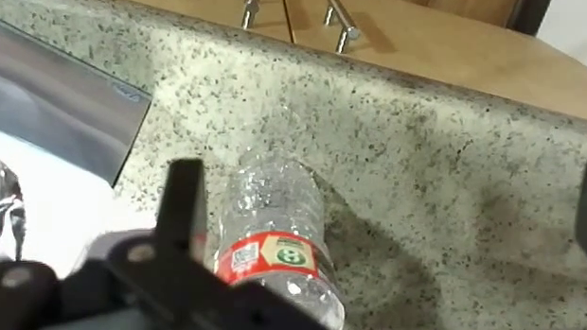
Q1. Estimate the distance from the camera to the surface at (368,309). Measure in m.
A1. 0.512

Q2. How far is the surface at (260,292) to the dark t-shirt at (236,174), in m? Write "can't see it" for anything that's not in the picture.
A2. can't see it

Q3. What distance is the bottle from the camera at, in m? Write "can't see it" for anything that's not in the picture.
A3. 0.352

